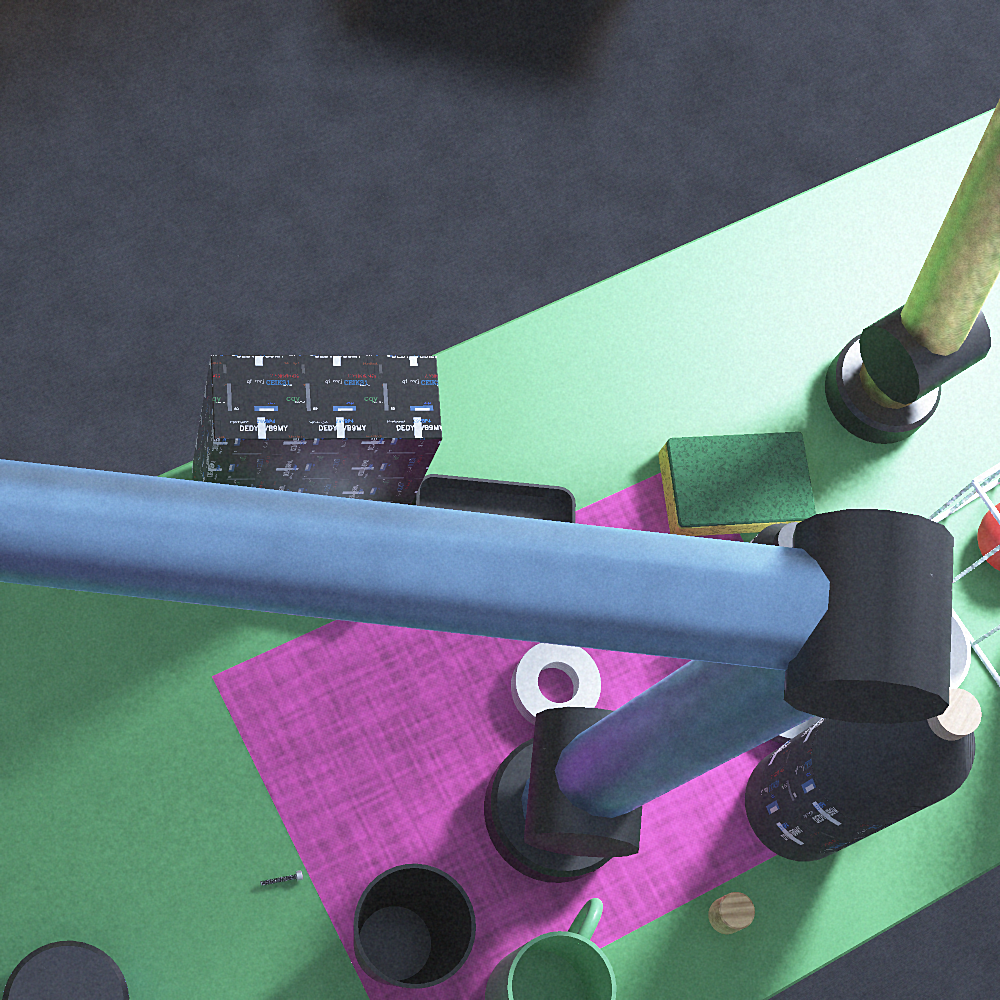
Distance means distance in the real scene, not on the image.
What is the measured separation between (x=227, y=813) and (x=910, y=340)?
2.030 ft

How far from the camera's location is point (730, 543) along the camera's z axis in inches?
42.07

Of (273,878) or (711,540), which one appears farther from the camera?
(273,878)

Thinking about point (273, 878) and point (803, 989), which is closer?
point (273, 878)

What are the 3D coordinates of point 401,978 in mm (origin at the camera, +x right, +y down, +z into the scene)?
(-70, 342, 1527)

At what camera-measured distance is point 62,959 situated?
1.457m

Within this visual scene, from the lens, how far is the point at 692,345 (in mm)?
1739

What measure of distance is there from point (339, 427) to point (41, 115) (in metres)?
1.404

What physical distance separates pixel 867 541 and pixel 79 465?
5.368 ft

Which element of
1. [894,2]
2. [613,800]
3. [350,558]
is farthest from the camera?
[894,2]

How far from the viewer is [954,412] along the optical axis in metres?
1.765

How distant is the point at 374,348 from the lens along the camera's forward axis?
2.655 meters

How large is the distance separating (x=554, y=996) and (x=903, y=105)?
1721mm

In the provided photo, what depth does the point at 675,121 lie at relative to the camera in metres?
2.843

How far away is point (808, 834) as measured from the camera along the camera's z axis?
1540 millimetres

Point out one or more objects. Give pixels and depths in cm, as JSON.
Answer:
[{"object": "cylinder", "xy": [731, 913], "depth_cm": 156.2}, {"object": "sponge", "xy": [735, 482], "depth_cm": 167.2}]

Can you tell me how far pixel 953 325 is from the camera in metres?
1.585

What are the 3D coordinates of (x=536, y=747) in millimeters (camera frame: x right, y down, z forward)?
(25, 172, 1483)
